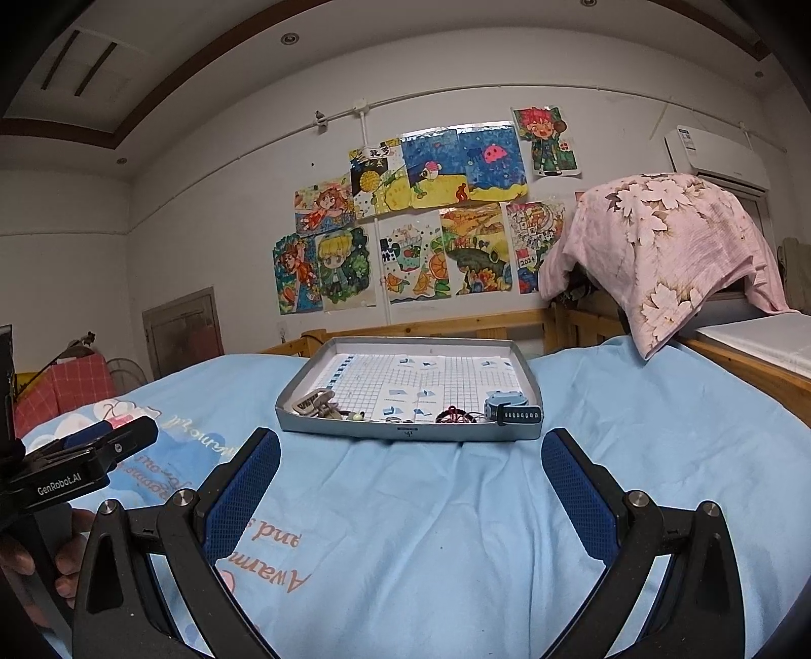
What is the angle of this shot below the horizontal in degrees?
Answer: 7
